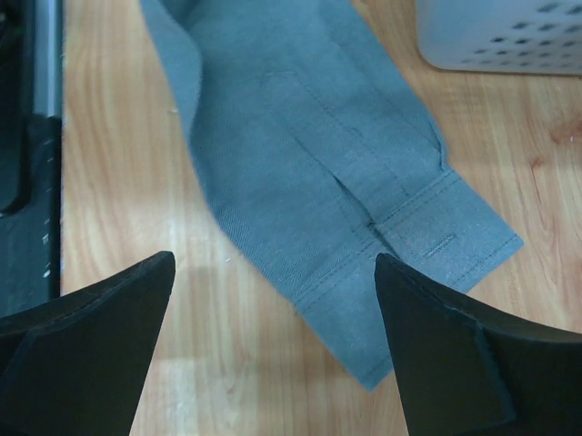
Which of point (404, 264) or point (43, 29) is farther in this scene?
point (43, 29)

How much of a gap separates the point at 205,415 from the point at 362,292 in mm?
96

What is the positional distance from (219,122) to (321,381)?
142mm

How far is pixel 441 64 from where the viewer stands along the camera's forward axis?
193 millimetres

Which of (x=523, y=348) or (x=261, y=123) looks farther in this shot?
(x=261, y=123)

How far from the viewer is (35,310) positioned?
0.284ft

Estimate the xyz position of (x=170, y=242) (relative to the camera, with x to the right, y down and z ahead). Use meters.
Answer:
(-0.060, 0.014, 0.181)

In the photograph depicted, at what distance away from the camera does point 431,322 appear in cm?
9.2

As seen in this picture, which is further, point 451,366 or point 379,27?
point 379,27

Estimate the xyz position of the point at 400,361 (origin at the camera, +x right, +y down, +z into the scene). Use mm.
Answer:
(38, 49, 118)

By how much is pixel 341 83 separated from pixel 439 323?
146 mm

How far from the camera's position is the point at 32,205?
180 mm

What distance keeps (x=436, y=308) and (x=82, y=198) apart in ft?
0.57

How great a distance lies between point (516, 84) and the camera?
202 millimetres

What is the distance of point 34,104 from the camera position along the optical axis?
18.6 centimetres

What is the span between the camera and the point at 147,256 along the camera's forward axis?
7.06 inches

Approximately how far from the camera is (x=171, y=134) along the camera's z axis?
190mm

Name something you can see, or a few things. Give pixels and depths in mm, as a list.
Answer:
- bench (118, 228): 181 mm
- buttoned cuff (409, 241): 179 mm
